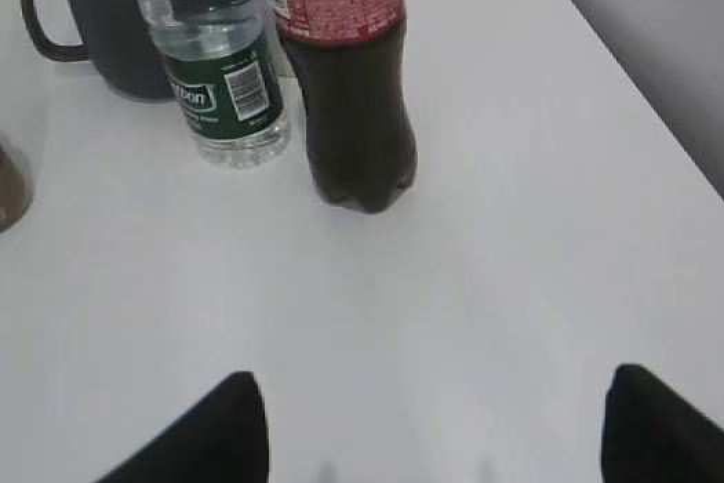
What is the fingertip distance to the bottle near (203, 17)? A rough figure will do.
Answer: Approximately 24cm.
